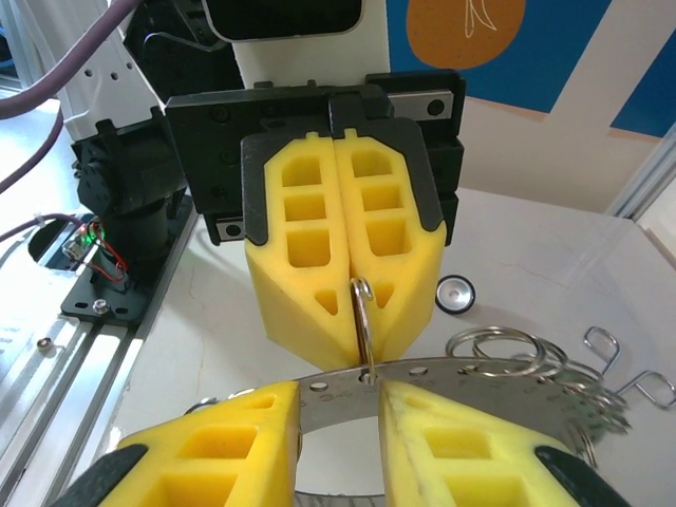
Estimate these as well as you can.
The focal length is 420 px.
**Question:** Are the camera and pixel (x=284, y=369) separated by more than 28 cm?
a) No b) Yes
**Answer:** b

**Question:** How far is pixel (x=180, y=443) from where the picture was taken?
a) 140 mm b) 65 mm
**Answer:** b

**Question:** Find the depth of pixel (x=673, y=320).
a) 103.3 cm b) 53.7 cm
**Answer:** b

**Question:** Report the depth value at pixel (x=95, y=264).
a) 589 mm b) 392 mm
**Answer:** b

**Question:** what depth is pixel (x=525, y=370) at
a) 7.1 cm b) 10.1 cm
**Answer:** b

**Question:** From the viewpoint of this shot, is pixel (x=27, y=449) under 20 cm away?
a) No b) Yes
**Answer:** a

